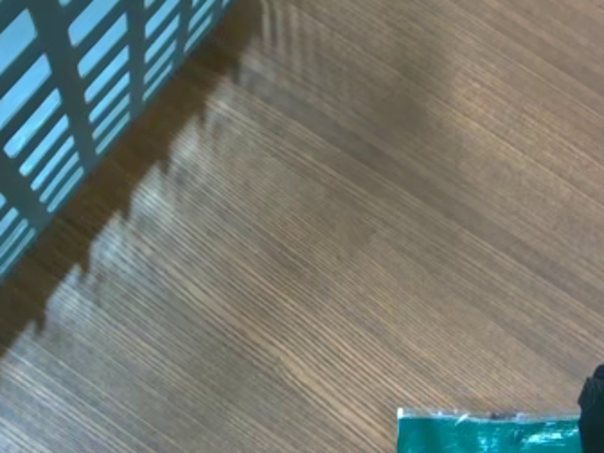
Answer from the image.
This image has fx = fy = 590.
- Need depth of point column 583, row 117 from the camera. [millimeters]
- 400 mm.
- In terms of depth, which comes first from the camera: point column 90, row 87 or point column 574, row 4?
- Point column 90, row 87.
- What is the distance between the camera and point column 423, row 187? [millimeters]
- 367 mm.
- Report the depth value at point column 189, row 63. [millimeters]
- 365 mm.
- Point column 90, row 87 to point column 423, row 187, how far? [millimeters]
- 218 mm.
